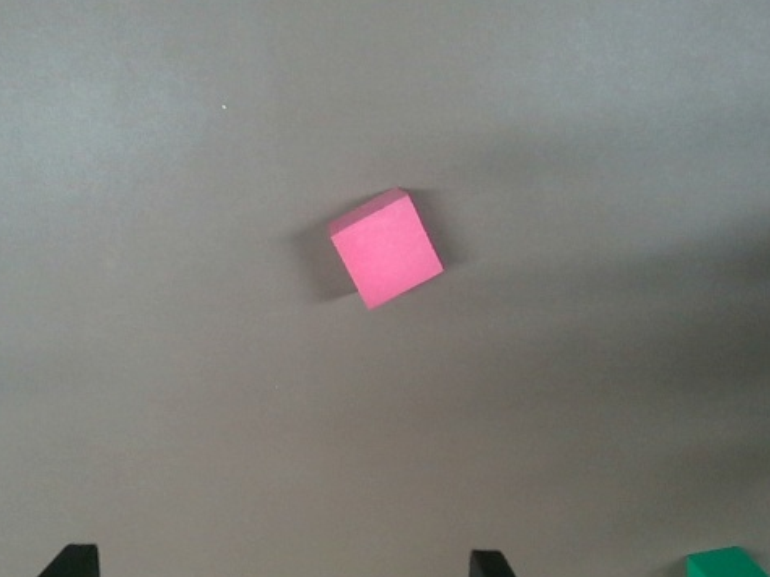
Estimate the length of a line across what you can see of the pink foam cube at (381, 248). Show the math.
Real span ≈ 5.7 cm
Opposite edges: (347, 266), (422, 228)
Span in the image = √((422 − 347)² + (266 − 228)²) = 84 px
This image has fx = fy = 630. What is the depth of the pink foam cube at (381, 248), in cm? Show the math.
Depth = focal length × real span ÷ span in the image = 630 × 5.7 ÷ 84 = 42.8 cm
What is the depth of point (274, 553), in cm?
57.8
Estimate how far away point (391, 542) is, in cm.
57.6
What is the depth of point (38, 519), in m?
0.561
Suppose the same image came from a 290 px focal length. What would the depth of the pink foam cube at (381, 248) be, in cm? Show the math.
Depth = focal length × real span ÷ span in the image = 290 × 5.7 ÷ 84 = 19.7 cm
